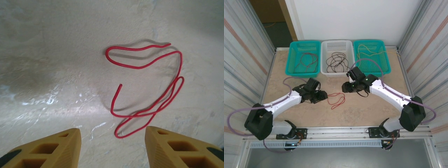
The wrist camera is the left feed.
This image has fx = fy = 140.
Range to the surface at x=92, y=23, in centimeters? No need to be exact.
13 centimeters

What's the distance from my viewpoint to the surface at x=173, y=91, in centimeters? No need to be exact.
22 centimeters

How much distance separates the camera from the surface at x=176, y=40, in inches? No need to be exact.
8 inches

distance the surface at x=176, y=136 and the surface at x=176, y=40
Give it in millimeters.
162 millimeters

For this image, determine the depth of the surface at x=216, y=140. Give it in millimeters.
381 millimeters

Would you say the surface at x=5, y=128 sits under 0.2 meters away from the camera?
Yes

